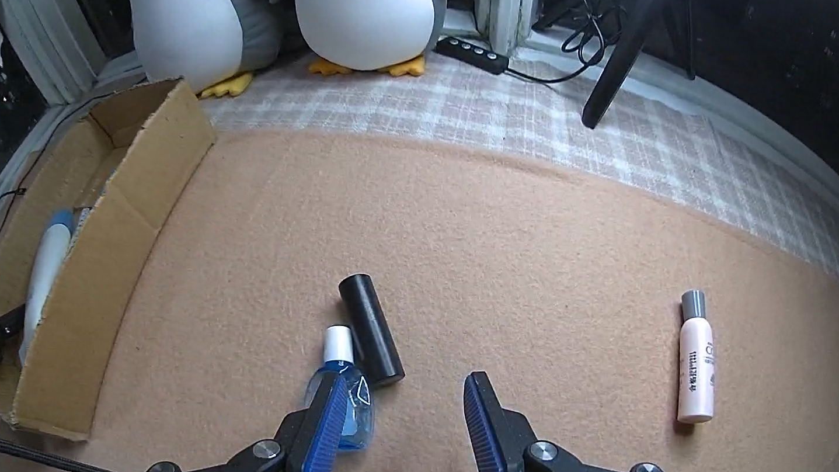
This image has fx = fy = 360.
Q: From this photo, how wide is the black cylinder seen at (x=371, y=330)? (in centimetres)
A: Approximately 1.7 cm.
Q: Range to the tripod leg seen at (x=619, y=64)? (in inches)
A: Approximately 7.5 in.
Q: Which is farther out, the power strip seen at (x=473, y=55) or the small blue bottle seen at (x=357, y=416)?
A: The power strip lies farther out.
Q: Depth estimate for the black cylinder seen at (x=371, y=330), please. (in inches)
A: 6.3 in.
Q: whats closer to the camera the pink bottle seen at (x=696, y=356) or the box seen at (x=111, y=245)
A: Closer: the pink bottle
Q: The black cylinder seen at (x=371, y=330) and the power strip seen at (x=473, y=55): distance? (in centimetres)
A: I get 26.3 cm.
